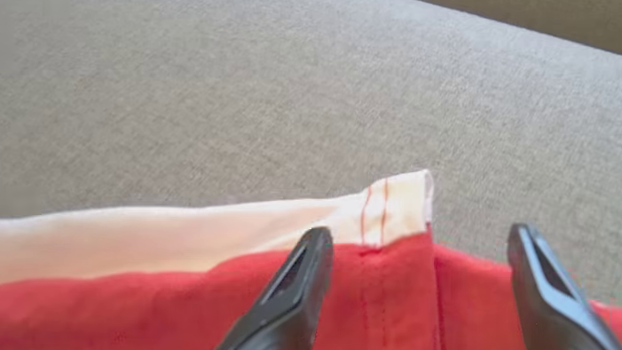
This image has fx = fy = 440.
**Question:** For this image, determine the depth of the garment at column 109, row 343. Measure in centimetres. Tell me briefly.
**Answer:** Maybe 14.9cm.

**Question:** At what distance from the camera does the surface at column 0, row 181 appear? Measure in centimetres. Answer in a sentence.
**Answer:** That's 25.1cm.

**Question:** How far back from the lens is the surface at column 86, row 274? Measure in centimetres. Answer in a sentence.
**Answer:** The depth is 16.8cm.

**Question:** Is it the surface at column 472, row 199 or the surface at column 248, row 127 that's closer to the camera? Tell me briefly.
**Answer:** Should be the surface at column 472, row 199.

**Question:** What distance separates the surface at column 400, row 146 from the camera? Measure in centimetres. Tell me briefly.
**Answer:** Approximately 19.8cm.

**Question:** How far is the surface at column 151, row 65 from me, looking through this camera? Measure in centimetres. Answer in a sentence.
**Answer:** The camera is 27.5cm from the surface at column 151, row 65.

**Question:** Determine whether the surface at column 247, row 281 is positioned at a distance of less than 9cm from the camera. Yes or no?
**Answer:** no

